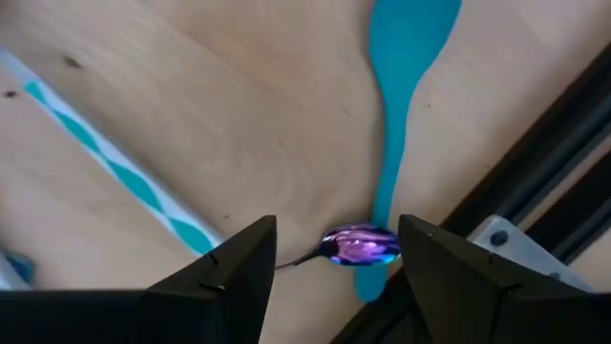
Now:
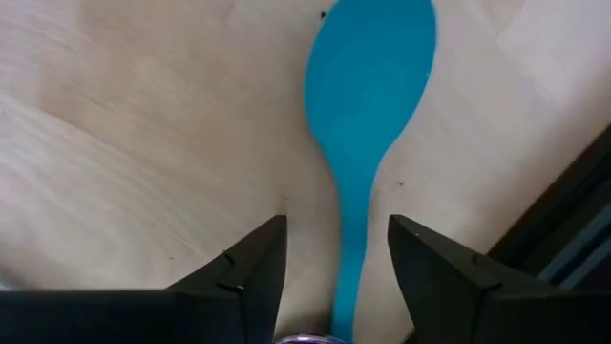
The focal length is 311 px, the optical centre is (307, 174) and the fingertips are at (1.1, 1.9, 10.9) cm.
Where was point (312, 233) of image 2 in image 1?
[362, 145]
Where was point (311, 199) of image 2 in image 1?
[364, 114]
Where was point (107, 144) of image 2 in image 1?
[225, 63]
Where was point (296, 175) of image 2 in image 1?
[354, 94]
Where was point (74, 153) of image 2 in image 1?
[203, 68]
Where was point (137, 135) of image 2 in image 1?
[245, 55]
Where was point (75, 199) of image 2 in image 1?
[199, 105]
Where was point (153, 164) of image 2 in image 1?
[253, 79]
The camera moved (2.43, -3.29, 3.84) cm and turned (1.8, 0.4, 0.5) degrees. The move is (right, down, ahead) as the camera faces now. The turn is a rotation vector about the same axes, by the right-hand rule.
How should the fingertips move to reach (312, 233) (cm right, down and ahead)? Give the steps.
Same point in image 1: (362, 145)
Lens distortion: small
Without the rotation = (362, 145) rotated by (-1.8, -0.4, -0.5) degrees = (359, 154)
Disparity in y = 154 − 233 = -79 px
Pixels from centre = 154 − 174 = -20 px
Depth = (focal length × move down − pixels from centre × move ahead) ÷ disparity = (311 × (-3.29) − (-20) × 3.84) ÷ (-79) = (-1023.19 − (-76.8)) ÷ (-79) = -946.39 ÷ (-79) = 12.0 cm
Right of the camera = (x − centre x) × depth ÷ focal length = (312 − 307) × 12.0 ÷ 311 = 0.2 cm
Down from the camera = (y − centre y) × depth ÷ focal length = (233 − 174) × 12.0 ÷ 311 = 2.3 cm
From the fingertips = (right, down, depth) − fingertips = (0.2, 2.3, 12.0) − (1.1, 1.9, 10.9) = (-0.9, 0.4, 1.1) cm
Between the fingers? maybe
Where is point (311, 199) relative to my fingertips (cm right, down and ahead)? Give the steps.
Same point in image 1: (364, 114)
Lens distortion: small
Without the rotation = (364, 114) rotated by (-1.8, -0.4, -0.5) degrees = (361, 124)
Disparity in y = 124 − 199 = -75 px
Pixels from centre = 124 − 174 = -50 px
Depth = (focal length × move down − pixels from centre × move ahead) ÷ disparity = (311 × (-3.29) − (-50) × 3.84) ÷ (-75) = (-1023.19 − (-192)) ÷ (-75) = -831.19 ÷ (-75) = 11.1 cm
Right of the camera = (x − centre x) × depth ÷ focal length = (311 − 307) × 11.1 ÷ 311 = 0.1 cm
Down from the camera = (y − centre y) × depth ÷ focal length = (199 − 174) × 11.1 ÷ 311 = 0.9 cm
From the fingertips = (right, down, depth) − fingertips = (0.1, 0.9, 11.1) − (1.1, 1.9, 10.9) = (-1.0, -1.0, 0.2) cm
Between the fingers? yes
